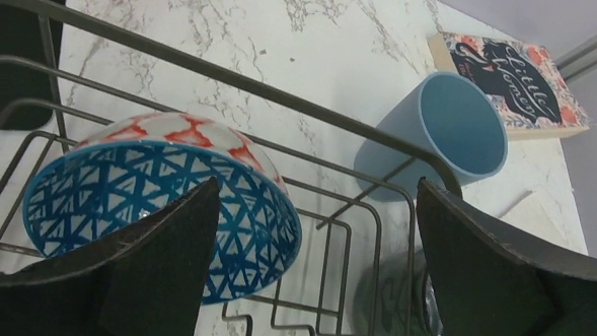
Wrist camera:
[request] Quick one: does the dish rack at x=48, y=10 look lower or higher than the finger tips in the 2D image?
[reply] Higher.
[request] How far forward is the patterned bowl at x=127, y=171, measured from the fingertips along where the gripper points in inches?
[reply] Roughly 1.6 inches.
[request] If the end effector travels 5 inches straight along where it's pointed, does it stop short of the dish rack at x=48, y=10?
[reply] No.
